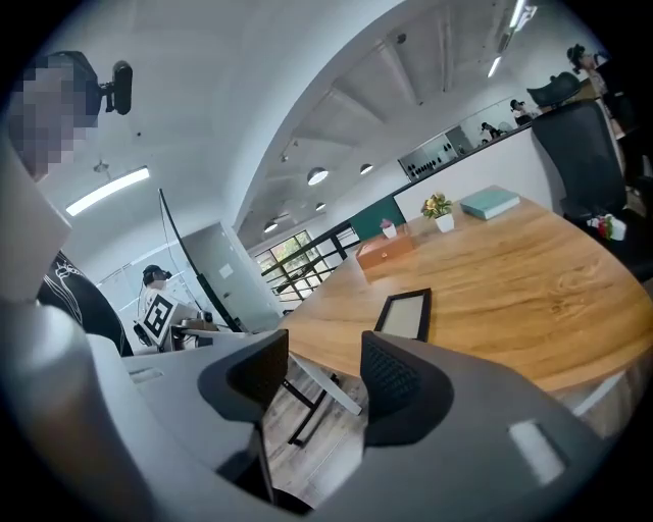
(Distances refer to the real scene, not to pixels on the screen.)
**Question:** What's the distance between the point at (274, 226) and the point at (368, 162)? Reply in plain English.
**Answer:** 14.6 ft or so.

**Question:** I'd like the distance from the camera to the point at (374, 245). Reply in plain English.
**Answer:** It's 2.2 ft away.

**Question:** The point at (274, 226) and the point at (295, 395): which one is nearer to the camera? Reply in plain English.
**Answer:** It's the point at (295, 395).

**Question:** Give the 3D distance separating the point at (457, 309) and the point at (379, 125). Reply in plain English.
**Answer:** It's about 19.8 ft.

**Question:** How far off is the point at (368, 162) from whoever took this picture? Reply in plain English.
**Answer:** Roughly 17.7 ft from the viewpoint.

**Question:** what depth is the point at (457, 309) at
Reply in plain English.
**Answer:** The depth is 0.7 ft.

**Question:** How much distance lies between the point at (374, 245) and the point at (295, 395), point to point? Reply in plain English.
**Answer:** It's about 3.2 ft.

